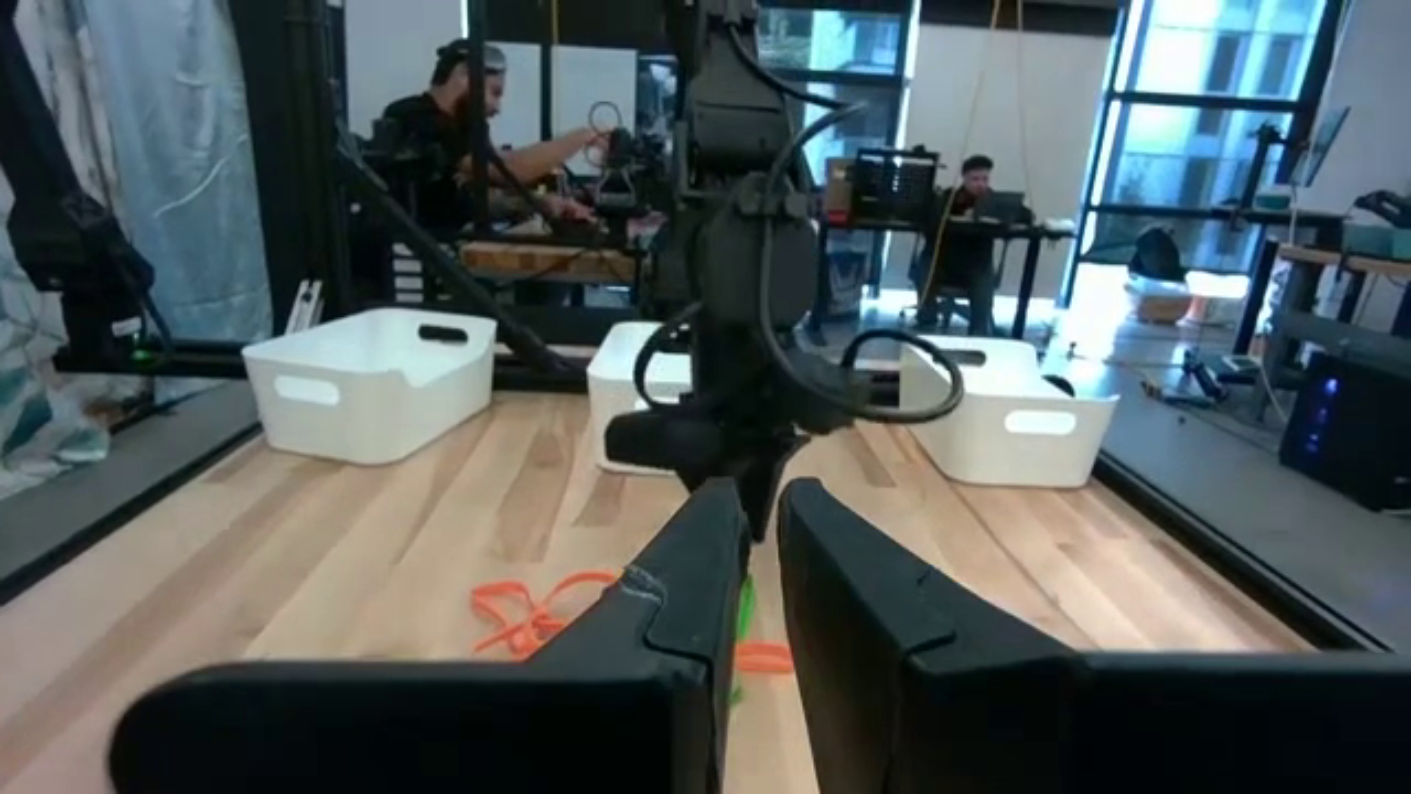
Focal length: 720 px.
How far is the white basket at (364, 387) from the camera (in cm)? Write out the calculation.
Actual size: about 19.7 cm
Edges: (260, 419), (492, 355)
Apparent size = sqrt((492 - 260)^2 + (419 - 355)^2) = 241 px
Distance from the camera = focal length * actual size / apparent size = 720 * 19.7 / 241 = 58.9 cm
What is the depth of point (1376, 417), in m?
2.47
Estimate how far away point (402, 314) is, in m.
0.73
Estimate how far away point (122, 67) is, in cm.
180.1
